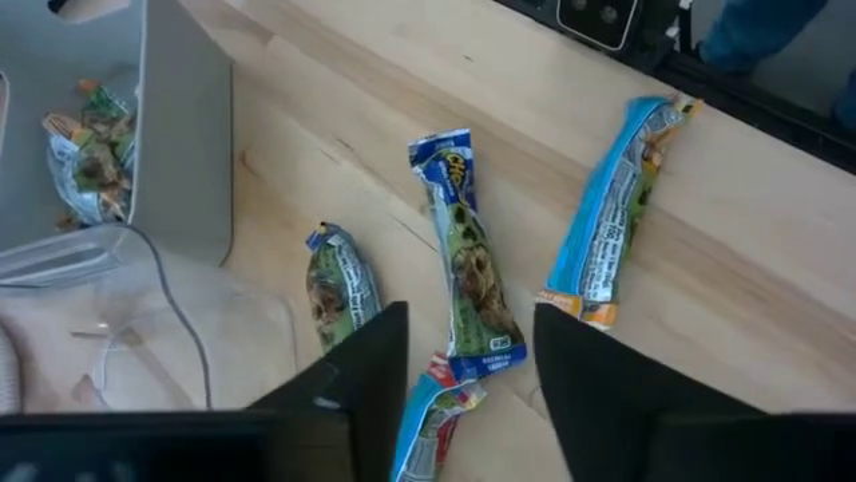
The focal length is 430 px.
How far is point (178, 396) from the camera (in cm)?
26.8
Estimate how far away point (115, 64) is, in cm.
32.7
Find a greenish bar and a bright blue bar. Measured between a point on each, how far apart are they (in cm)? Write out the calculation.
Greenish bar: pixel (336, 288), depth ≈ 23.9 cm
Bright blue bar: pixel (613, 201), depth ≈ 20.9 cm
Offset across the image ≈ 14.7 cm
Depth offset = 23.9 - 20.9 = 3.0 cm
Total distance = √(offset across the image² + depth offset²) = √(14.7² + 3.0²) = 15.0 cm
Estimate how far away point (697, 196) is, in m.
0.221
